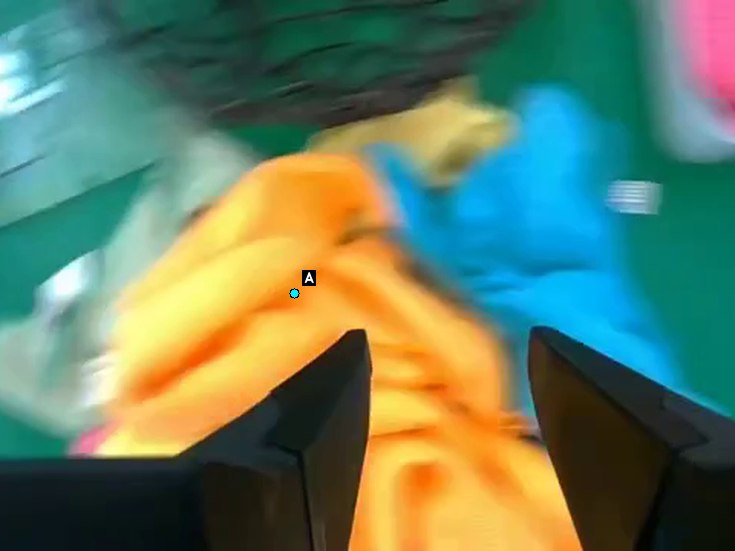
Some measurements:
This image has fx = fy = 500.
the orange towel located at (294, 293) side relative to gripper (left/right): Left
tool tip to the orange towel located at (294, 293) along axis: 119 mm
